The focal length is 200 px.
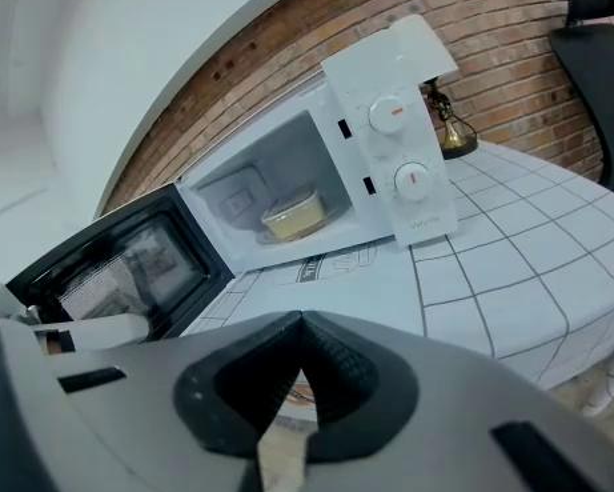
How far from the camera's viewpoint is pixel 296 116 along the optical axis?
8.88 inches

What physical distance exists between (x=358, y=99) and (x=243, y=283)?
39.5cm

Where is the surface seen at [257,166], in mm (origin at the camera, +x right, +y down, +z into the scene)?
(-148, -238, 562)

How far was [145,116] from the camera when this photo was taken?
2.075 ft

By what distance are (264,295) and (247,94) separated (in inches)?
28.23

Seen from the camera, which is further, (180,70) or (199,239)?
(180,70)

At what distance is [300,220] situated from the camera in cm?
34.6

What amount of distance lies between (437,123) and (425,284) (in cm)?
53.1

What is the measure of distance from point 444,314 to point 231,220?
0.455 meters

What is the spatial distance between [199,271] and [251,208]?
236 millimetres

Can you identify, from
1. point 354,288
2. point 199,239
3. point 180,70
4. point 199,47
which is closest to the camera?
point 354,288

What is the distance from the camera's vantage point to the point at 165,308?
1.025ft

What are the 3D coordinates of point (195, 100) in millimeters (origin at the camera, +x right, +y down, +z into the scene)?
(-491, -620, 665)

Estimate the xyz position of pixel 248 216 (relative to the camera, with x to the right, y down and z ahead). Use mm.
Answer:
(-158, -77, 523)

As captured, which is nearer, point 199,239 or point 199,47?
point 199,239

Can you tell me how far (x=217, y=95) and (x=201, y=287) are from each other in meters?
0.753

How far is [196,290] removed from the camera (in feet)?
1.169

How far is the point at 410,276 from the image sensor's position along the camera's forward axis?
0.751 feet

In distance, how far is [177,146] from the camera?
820mm

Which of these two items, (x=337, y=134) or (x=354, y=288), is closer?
(x=337, y=134)

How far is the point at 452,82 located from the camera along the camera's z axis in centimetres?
40.6

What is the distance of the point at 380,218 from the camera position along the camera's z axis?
0.272 metres

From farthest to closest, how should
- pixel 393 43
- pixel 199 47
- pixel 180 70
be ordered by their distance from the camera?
pixel 180 70 > pixel 199 47 > pixel 393 43
